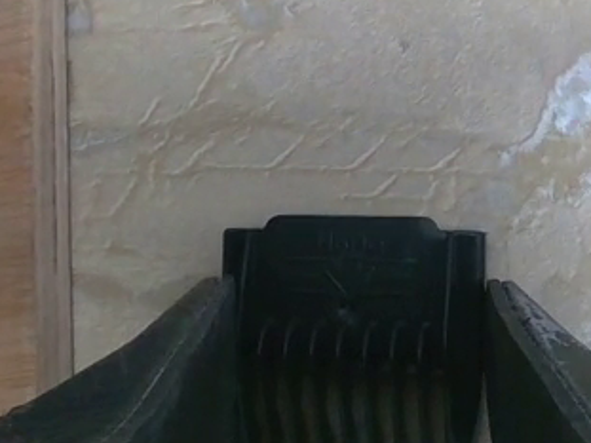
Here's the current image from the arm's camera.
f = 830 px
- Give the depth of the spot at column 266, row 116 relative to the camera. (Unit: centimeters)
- 16.6 cm
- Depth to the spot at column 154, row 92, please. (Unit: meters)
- 0.173 m
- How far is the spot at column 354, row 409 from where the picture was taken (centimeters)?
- 14.5 cm
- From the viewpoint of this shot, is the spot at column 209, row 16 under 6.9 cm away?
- no
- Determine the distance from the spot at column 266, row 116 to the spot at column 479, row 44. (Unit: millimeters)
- 45 mm
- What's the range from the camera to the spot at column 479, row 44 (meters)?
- 0.156 m
